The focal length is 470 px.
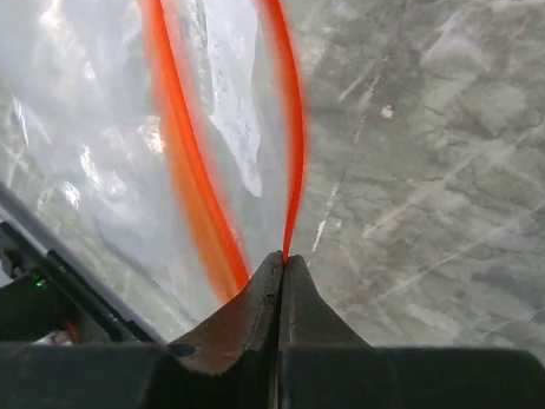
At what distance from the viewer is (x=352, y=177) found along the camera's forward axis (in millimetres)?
210

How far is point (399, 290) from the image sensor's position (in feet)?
0.703

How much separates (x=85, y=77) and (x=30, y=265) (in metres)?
0.244

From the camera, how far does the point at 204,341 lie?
80 millimetres

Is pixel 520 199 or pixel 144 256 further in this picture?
pixel 144 256

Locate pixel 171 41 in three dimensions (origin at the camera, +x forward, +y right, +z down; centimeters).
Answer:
(25.5, -5.4, -8.8)

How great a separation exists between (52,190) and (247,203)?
23.4 cm

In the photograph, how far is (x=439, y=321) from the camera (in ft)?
0.675

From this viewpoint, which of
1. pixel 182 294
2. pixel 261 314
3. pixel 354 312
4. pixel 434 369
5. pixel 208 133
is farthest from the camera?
pixel 182 294

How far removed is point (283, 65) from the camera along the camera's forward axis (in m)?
0.213

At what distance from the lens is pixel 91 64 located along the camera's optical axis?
1.018ft

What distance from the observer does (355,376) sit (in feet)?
0.105

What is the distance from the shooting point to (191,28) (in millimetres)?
242

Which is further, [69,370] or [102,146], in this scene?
[102,146]

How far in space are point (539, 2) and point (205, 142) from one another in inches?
6.94

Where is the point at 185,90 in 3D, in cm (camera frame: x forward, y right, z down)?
(26.1, -4.8, -6.4)

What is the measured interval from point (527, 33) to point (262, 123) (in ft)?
0.411

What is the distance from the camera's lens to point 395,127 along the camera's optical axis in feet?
0.616

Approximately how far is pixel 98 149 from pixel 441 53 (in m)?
0.257

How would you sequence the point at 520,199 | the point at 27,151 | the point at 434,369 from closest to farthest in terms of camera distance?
the point at 434,369, the point at 520,199, the point at 27,151

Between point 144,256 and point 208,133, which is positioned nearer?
point 208,133

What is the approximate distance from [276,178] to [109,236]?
0.638 feet

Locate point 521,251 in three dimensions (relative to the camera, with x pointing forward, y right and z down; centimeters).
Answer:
(17.1, 9.6, 1.8)
